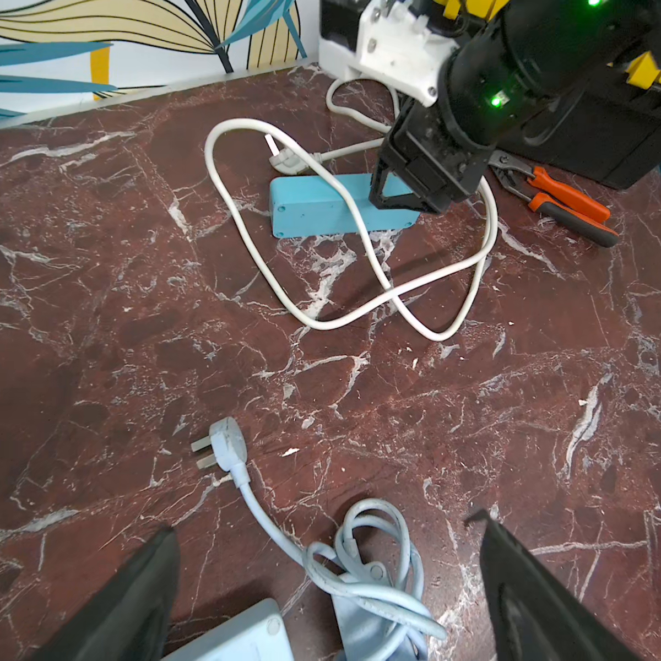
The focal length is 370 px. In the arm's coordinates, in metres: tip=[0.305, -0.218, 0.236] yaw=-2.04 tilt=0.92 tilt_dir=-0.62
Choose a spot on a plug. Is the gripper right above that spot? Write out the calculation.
Plug: at (226, 439)
Spot straight below the gripper: (274, 520)
Offset right in the image ≈ -0.042 m
Offset up in the image ≈ 0.054 m
Image right, in the arm's axes = (cos(yaw), sin(yaw)) = (cos(-2.04), sin(-2.04)) = (-0.452, -0.892)
Image up, in the arm's axes = (-sin(yaw), cos(yaw)) = (0.892, -0.452)
Move = offset right × image right + offset up × image up = -0.042 × (-0.452, -0.892) + 0.054 × (0.892, -0.452) = (0.067, 0.013) m
Goal = tip + move = (0.305, -0.218) + (0.067, 0.013) = (0.372, -0.205) m
Distance to move = √(0.067² + 0.013²) = 0.068 m
Lined up (within 0.02 m)? 0.068 ≥ 0.02, so no
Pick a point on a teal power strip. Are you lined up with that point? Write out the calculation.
Teal power strip: at (310, 212)
Spot straight below the gripper: (274, 520)
Offset right in the image ≈ 0.018 m
Offset up in the image ≈ 0.255 m
Image right, in the arm's axes = (cos(yaw), sin(yaw)) = (cos(-2.04), sin(-2.04)) = (-0.452, -0.892)
Image up, in the arm's axes = (-sin(yaw), cos(yaw)) = (0.892, -0.452)
Move = offset right × image right + offset up × image up = 0.018 × (-0.452, -0.892) + 0.255 × (0.892, -0.452) = (0.219, -0.131) m
Goal = tip + move = (0.305, -0.218) + (0.219, -0.131) = (0.524, -0.349) m
Distance to move = √(0.219² + (-0.131)²) = 0.255 m
Lined up (within 0.02 m)? 0.255 ≥ 0.02, so no
